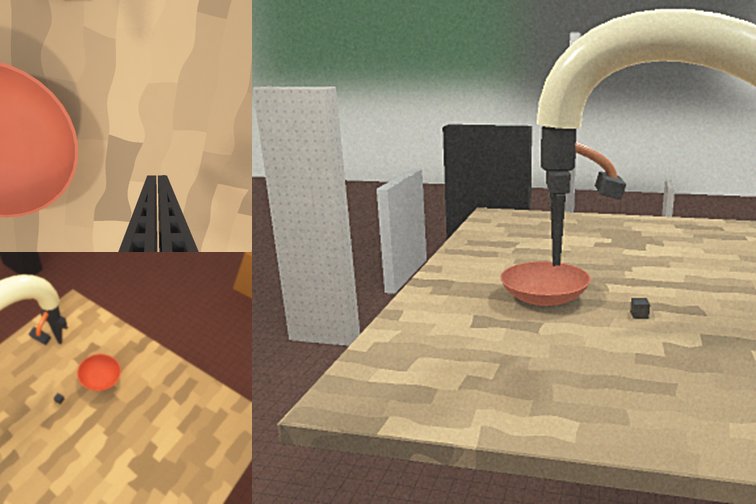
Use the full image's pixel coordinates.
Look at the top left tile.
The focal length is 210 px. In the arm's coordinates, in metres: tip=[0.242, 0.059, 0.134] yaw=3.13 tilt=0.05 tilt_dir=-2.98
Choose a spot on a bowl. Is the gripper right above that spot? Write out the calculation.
Bowl: pixel (16, 142)
Spot straight below the gripper: (151, 122)
Offset right in the image ≈ -0.146 m
Offset up in the image ≈ -0.016 m
Image right, in the arm's axes = (cos(yaw), sin(yaw)) = (cos(3.13), sin(3.13)) = (-1.000, 0.012)
Image up, in the arm's axes = (-sin(yaw), cos(yaw)) = (-0.012, -1.000)
Move = offset right × image right + offset up × image up = -0.146 × (-1.000, 0.012) + (-0.016) × (-0.012, -1.000) = (0.146, 0.014) m
Goal = tip + move = (0.242, 0.059) + (0.146, 0.014) = (0.388, 0.073) m
Distance to move = √(0.146² + 0.014²) = 0.147 m
Lined up (within 0.02 m)? 0.147 ≥ 0.02, so no
